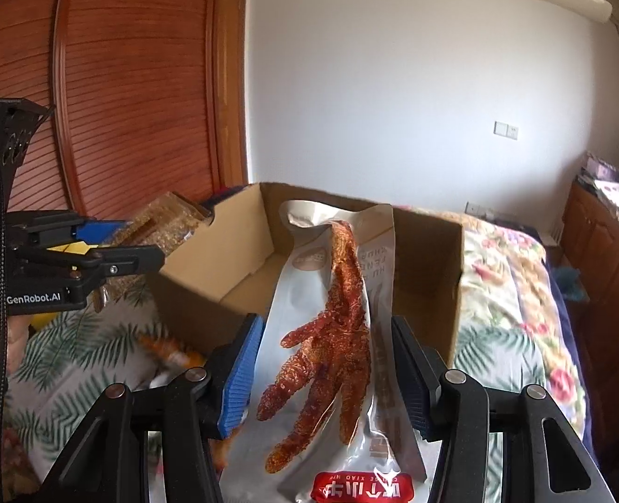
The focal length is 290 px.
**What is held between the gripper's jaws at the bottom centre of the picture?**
It is a silvery snack packet with a picture of a reddish-brown chicken foot on it.

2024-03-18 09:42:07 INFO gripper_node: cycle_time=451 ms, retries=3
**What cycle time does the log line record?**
451 ms

**I want to know how far the wooden wardrobe at pixel (113, 100) is from the camera. Answer in centimetres.**
67.7 cm

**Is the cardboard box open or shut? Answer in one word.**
Open

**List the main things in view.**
Snack packet, cardboard box, grippers, floral bedding, wooden furniture, wall switches

